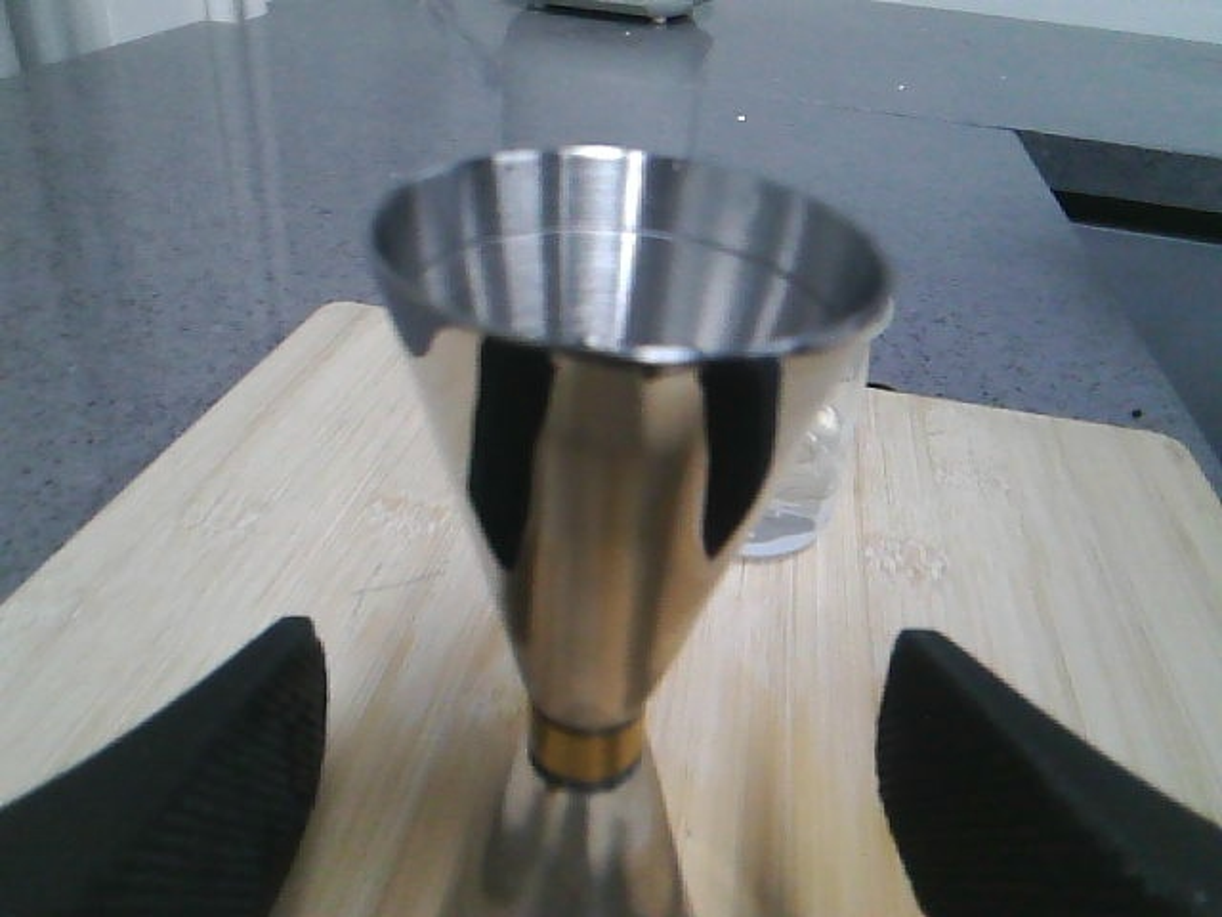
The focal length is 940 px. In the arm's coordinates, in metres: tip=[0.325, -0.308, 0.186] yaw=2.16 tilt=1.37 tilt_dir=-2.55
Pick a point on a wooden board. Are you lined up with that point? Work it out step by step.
Wooden board: pixel (1054, 543)
Where the gripper would land if lowered straight down: (602, 782)
Gap right in the image ≈ 0.118 m
Gap up in the image ≈ 0.108 m
Image right, in the arm's axes = (cos(yaw), sin(yaw)) = (cos(2.16), sin(2.16)) = (-0.556, 0.831)
Image up, in the arm's axes = (-sin(yaw), cos(yaw)) = (-0.831, -0.556)
Move = gap right · image right + gap up · image up = 0.118 · (-0.556, 0.831) + 0.108 · (-0.831, -0.556) = (-0.155, 0.038) m
Target = tip + move = (0.325, -0.308) + (-0.155, 0.038) = (0.170, -0.270) m
Distance to move = √((-0.155)² + 0.038²) = 0.160 m
Lined up (within 0.02 m)? 0.160 ≥ 0.02, so no
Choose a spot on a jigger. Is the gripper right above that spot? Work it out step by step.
Jigger: pixel (631, 323)
Where the gripper would land if lowered straight down: (602, 782)
Gap right in the image ≈ 0.000 m
Gap up in the image ≈ 0.013 m
Image right, in the arm's axes = (cos(yaw), sin(yaw)) = (cos(2.16), sin(2.16)) = (-0.556, 0.831)
Image up, in the arm's axes = (-sin(yaw), cos(yaw)) = (-0.831, -0.556)
Move = gap right · image right + gap up · image up = 0.000 · (-0.556, 0.831) + 0.013 · (-0.831, -0.556) = (-0.011, -0.007) m
Target = tip + move = (0.325, -0.308) + (-0.011, -0.007) = (0.314, -0.315) m
Distance to move = √((-0.011)² + (-0.007)²) = 0.013 m
Lined up (within 0.02 m)? 0.013 < 0.02, so yes
